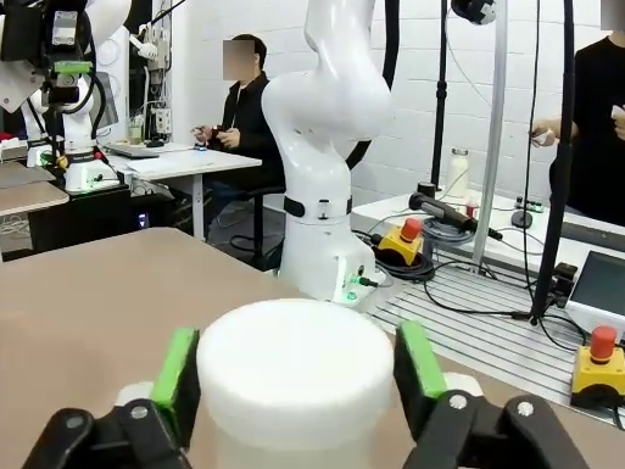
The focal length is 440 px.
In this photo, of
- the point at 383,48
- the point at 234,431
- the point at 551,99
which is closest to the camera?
the point at 234,431

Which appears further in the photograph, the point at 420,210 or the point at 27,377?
the point at 420,210

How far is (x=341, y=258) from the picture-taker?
2.450 ft

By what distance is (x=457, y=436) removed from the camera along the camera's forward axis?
0.293 ft

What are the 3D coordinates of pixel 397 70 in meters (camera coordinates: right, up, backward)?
(0.576, 1.093, -2.767)

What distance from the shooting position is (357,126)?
62.6 centimetres

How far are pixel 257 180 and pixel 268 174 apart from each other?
7.7 cm

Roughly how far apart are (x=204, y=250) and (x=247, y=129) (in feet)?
6.178

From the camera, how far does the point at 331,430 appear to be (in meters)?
0.096

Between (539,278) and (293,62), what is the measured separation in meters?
3.149

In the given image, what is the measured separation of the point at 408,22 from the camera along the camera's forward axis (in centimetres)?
262.6

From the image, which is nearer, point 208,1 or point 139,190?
point 139,190

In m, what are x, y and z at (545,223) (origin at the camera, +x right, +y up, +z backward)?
(0.663, 0.027, -1.137)

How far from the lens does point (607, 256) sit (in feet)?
2.893

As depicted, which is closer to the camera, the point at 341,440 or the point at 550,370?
the point at 341,440

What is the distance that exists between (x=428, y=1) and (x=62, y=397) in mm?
2901

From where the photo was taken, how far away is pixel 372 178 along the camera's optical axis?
3087 millimetres

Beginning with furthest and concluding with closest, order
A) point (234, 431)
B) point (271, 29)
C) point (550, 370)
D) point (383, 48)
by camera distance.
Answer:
point (271, 29) > point (383, 48) > point (550, 370) > point (234, 431)

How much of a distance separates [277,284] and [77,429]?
451 mm

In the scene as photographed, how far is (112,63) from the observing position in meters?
3.778

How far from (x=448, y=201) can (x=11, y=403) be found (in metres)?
1.244

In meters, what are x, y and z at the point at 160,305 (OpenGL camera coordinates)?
(-0.171, -0.081, -0.473)

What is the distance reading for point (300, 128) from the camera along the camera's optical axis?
0.692m
